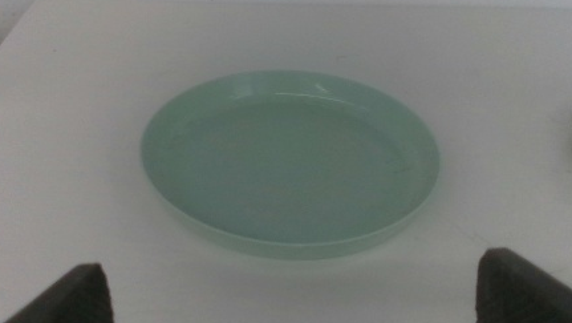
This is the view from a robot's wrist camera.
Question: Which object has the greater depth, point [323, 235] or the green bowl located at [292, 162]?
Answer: green bowl located at [292, 162]

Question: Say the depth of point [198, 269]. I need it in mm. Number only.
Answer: 307

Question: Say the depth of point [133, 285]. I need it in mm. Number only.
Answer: 296

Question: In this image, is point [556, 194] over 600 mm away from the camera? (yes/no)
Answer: No

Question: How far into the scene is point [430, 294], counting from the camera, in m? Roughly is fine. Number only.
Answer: 0.30

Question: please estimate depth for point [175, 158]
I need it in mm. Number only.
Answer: 378

